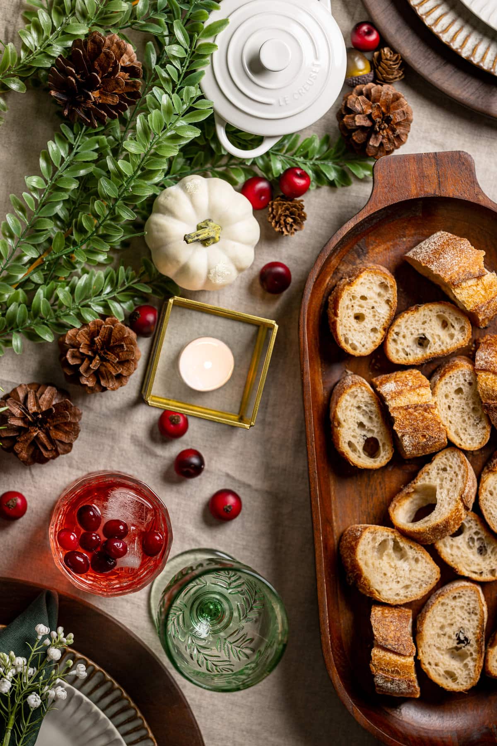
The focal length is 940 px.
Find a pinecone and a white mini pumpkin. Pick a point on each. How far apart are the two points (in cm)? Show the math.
Pinecone: pixel (96, 78), depth ~ 58.5 cm
White mini pumpkin: pixel (202, 233), depth ~ 61.0 cm
Offset in the image plane ~ 11.3 cm
Depth offset = 61.0 - 58.5 = 2.5 cm
Straight-line distance = sqrt(offset in the image plane**2 + depth offset**2) = sqrt(11.3**2 + 2.5**2) = 11.6 cm
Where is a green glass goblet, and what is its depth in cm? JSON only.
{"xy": [218, 621], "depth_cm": 61.2}
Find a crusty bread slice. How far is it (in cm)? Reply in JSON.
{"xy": [453, 635], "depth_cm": 64.4}
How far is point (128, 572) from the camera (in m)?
0.609
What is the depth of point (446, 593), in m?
0.643
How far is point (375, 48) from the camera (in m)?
0.656
